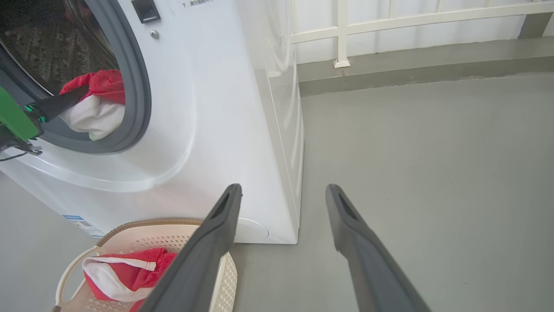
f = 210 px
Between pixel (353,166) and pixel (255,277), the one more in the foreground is pixel (255,277).
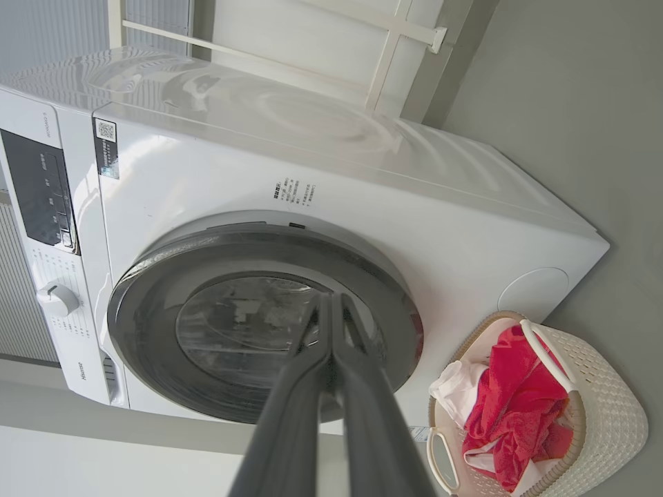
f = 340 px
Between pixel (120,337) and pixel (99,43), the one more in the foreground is pixel (120,337).
